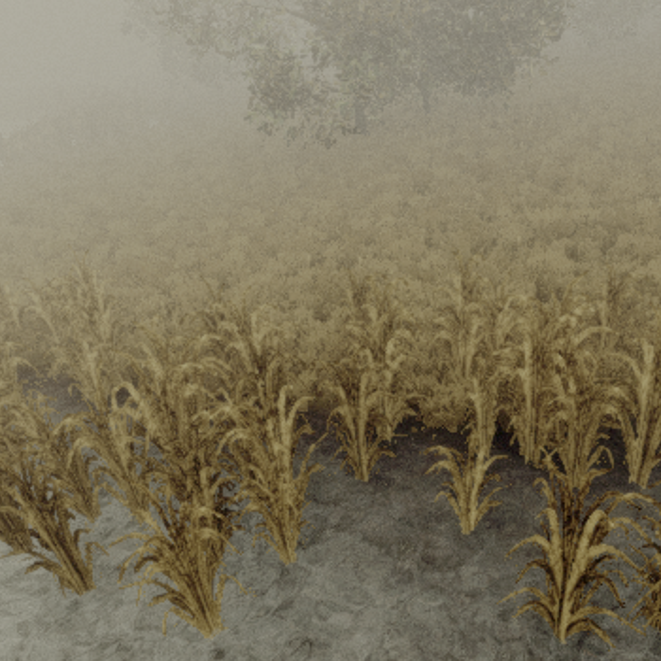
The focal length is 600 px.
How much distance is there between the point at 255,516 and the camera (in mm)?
6562

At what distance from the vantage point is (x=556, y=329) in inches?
243

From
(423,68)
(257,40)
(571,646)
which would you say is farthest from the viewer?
(423,68)

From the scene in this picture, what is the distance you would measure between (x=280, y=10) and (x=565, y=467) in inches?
827

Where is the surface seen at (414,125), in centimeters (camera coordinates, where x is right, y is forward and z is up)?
(309, 2310, 734)

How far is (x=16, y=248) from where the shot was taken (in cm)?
1668

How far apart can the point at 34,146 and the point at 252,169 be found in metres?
15.7

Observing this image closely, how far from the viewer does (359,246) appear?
12.5 m

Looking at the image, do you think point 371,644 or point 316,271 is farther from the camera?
point 316,271

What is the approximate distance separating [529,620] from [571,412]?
6.46 feet

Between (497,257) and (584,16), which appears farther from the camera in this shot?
(584,16)

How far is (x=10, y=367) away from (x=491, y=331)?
6.38 metres

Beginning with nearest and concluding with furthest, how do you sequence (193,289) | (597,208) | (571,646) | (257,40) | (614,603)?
(571,646) < (614,603) < (193,289) < (597,208) < (257,40)

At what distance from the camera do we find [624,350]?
8292 millimetres

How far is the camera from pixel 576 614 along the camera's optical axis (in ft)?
14.4

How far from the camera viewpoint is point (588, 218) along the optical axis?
1255cm

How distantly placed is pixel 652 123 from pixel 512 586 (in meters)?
17.8

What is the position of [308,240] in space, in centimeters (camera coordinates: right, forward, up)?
(-45, 1291, 179)

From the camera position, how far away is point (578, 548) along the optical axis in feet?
13.5

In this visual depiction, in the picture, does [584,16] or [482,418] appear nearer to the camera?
[482,418]

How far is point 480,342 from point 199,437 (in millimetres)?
3608

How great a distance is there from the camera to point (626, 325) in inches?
341
